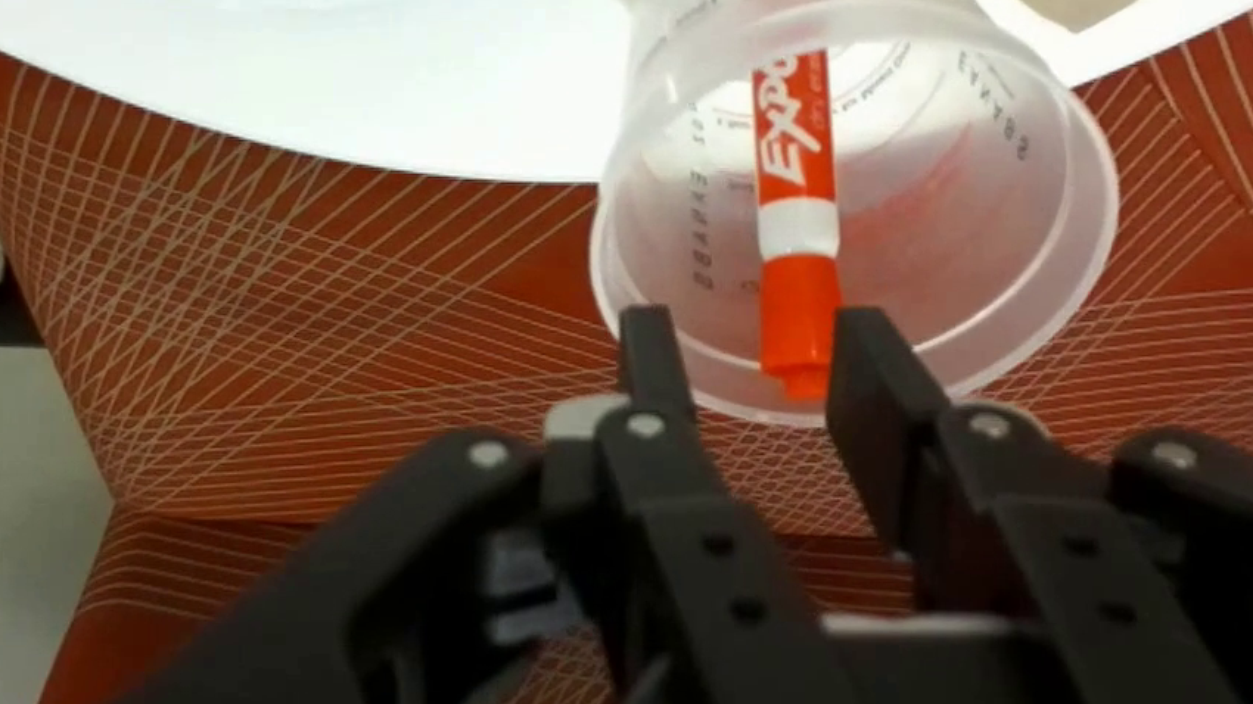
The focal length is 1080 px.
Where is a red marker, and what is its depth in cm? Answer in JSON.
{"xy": [798, 214], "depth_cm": 21.6}
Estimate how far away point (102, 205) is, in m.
0.662
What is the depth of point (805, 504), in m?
0.837
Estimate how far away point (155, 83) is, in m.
0.303
